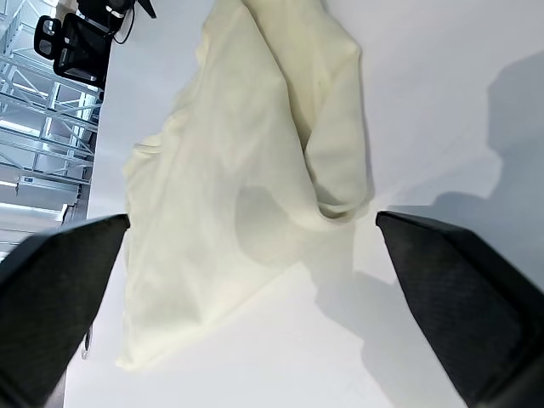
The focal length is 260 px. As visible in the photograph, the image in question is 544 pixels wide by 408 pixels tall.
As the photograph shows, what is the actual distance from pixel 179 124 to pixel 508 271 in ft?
0.953

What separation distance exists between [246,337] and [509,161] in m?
0.146

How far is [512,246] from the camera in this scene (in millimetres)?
81

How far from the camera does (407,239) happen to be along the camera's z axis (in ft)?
0.259

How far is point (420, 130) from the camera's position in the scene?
10.3cm

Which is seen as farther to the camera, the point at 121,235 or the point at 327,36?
the point at 327,36

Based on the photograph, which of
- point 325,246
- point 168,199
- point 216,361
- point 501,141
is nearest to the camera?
point 501,141

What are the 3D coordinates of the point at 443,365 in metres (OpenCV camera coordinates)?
(0.045, 0.039, 0.067)

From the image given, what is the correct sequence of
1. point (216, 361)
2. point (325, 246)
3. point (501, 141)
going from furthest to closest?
1. point (216, 361)
2. point (325, 246)
3. point (501, 141)

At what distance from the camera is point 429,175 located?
0.098 m

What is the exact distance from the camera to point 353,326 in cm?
10.9

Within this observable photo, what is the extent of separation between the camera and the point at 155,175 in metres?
0.291

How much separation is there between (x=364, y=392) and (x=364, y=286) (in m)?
0.040

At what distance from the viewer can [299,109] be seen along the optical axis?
0.148m

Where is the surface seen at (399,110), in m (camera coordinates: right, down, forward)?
(0.055, -0.044, 0.110)

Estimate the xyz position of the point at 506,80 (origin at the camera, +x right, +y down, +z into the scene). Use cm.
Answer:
(8.1, -4.6, 8.6)

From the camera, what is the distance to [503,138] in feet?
0.278

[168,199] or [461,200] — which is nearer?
[461,200]

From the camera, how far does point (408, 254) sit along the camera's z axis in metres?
0.079

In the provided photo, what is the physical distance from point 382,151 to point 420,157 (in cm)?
1.5

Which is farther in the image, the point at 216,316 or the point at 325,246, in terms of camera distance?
the point at 216,316

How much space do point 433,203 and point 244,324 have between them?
12.1cm
